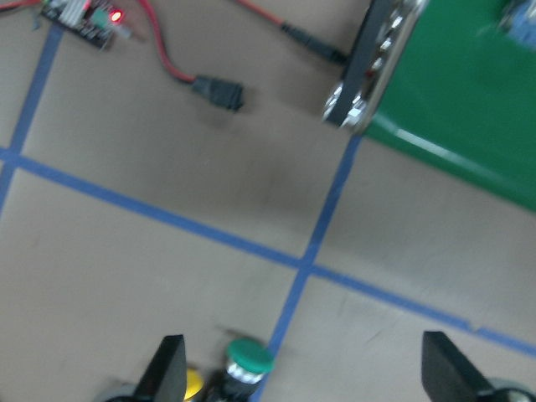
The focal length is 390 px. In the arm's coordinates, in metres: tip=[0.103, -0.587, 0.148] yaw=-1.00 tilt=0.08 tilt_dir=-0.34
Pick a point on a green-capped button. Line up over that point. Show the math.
Green-capped button: pixel (249, 355)
Spot straight below the gripper: (274, 262)
Offset right in the image ≈ -0.022 m
Offset up in the image ≈ -0.066 m
Image right, in the arm's axes = (cos(yaw), sin(yaw)) = (cos(-1.00), sin(-1.00)) = (0.540, -0.841)
Image up, in the arm's axes = (-sin(yaw), cos(yaw)) = (0.841, 0.540)
Move = offset right × image right + offset up × image up = -0.022 × (0.540, -0.841) + (-0.066) × (0.841, 0.540) = (-0.067, -0.017) m
Target = tip + move = (0.103, -0.587) + (-0.067, -0.017) = (0.036, -0.604) m
Distance to move = √((-0.067)² + (-0.017)²) = 0.069 m
Lined up to begin with (within 0.02 m)? 0.069 ≥ 0.02, so no
